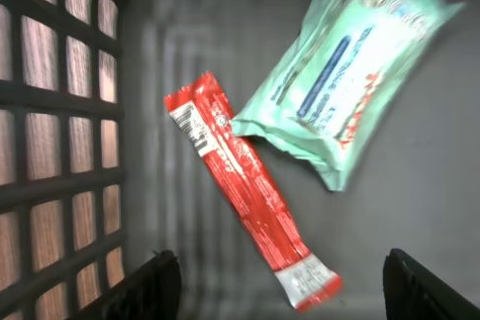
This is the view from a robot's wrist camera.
After rotating the image 180 degrees, does the red sachet seen at 198,105 appear to the left of the mint-green wipes pack?
a: yes b: no
b: no
In a left-right flipped copy of this picture, which side would the mint-green wipes pack be on relative to the red sachet seen at 198,105, left or right?
a: left b: right
a: left
